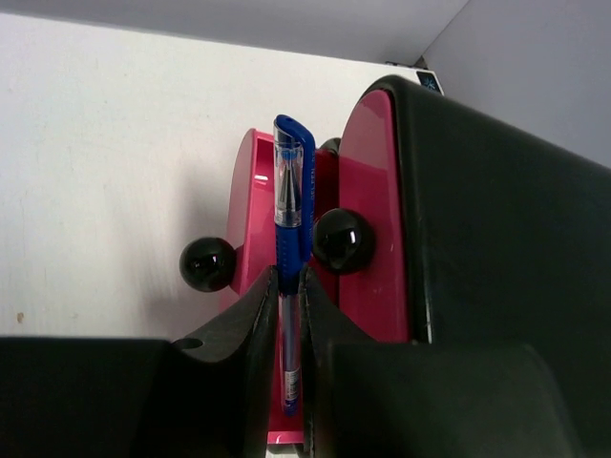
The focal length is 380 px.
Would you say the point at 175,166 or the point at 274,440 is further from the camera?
the point at 175,166

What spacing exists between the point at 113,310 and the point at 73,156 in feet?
0.406

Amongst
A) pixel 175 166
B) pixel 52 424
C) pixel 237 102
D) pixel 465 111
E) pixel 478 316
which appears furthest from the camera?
pixel 237 102

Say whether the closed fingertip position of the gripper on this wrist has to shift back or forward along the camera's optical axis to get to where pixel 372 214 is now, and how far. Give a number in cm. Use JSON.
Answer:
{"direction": "forward", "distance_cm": 2.5}

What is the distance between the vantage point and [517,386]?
31 millimetres

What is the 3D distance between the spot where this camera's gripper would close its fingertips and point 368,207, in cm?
5.5

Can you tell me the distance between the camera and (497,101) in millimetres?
471

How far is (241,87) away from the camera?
37.7cm

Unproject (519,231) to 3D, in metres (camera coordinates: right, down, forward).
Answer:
(0.100, -0.002, 0.173)

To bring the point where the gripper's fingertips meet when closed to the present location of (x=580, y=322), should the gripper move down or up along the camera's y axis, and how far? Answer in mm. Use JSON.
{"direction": "down", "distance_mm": 23}

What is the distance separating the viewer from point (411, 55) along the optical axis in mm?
560

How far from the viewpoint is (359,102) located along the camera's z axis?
214 mm

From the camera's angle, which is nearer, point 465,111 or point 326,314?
point 326,314

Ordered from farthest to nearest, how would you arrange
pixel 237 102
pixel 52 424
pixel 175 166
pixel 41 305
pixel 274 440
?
pixel 237 102
pixel 175 166
pixel 41 305
pixel 274 440
pixel 52 424

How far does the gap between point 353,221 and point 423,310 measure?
0.049m

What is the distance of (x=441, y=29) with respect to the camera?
525mm

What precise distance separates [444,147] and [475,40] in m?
0.413

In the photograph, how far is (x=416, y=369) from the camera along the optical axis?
1.27 inches

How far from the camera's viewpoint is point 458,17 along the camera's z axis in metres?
0.506

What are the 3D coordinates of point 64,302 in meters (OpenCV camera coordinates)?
(-0.160, 0.045, 0.246)

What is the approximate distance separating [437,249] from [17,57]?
34.7 centimetres

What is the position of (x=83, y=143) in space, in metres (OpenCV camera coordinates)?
(-0.174, -0.071, 0.289)

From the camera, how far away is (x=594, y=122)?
382mm

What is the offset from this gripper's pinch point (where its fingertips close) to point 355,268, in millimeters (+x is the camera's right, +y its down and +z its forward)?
(28, -2, 17)

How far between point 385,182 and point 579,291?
0.106m

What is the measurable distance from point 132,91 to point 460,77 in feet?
1.385

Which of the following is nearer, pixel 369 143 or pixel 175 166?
pixel 369 143
